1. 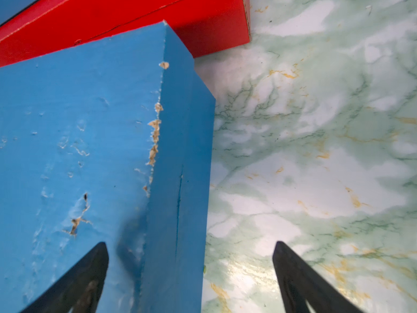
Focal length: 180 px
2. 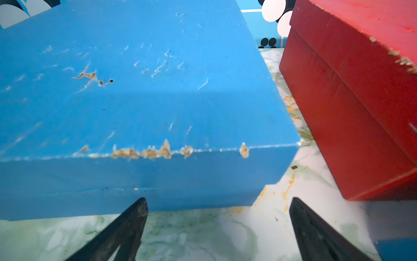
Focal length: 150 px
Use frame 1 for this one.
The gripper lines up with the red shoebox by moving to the left.
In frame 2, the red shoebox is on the right.
